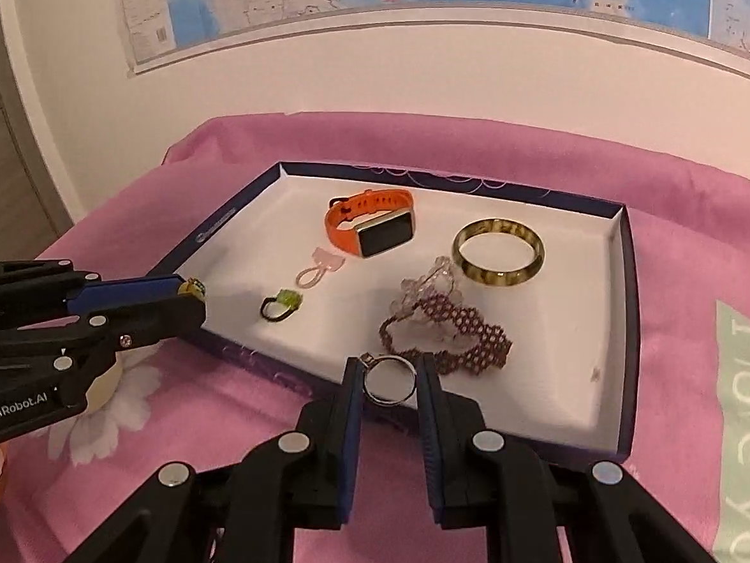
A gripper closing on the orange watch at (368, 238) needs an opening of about 6.3 cm.
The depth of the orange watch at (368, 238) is 26.2 cm.
